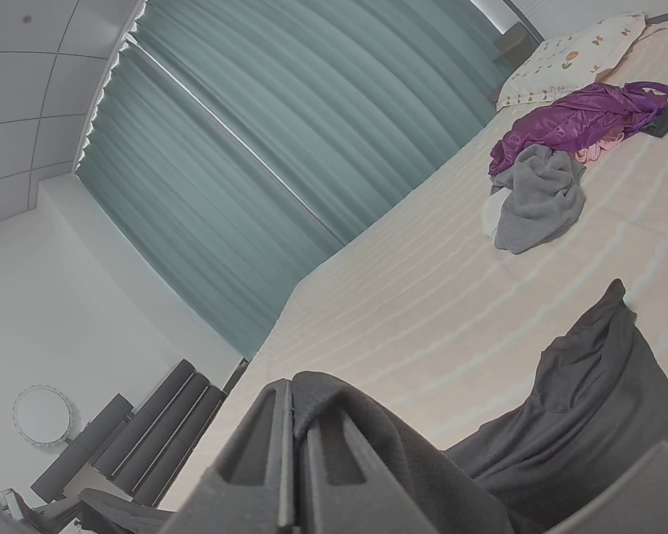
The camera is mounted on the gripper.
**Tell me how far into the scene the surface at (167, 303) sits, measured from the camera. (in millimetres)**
It's 2223 mm away.

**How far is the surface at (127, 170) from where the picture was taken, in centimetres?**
Depth: 185.6 cm.

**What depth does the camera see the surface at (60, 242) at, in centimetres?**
171.5 cm, roughly.

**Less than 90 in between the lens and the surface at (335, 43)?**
yep

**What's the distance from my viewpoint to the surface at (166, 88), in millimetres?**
Depth: 1487 mm.

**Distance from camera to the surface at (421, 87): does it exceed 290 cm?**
nope

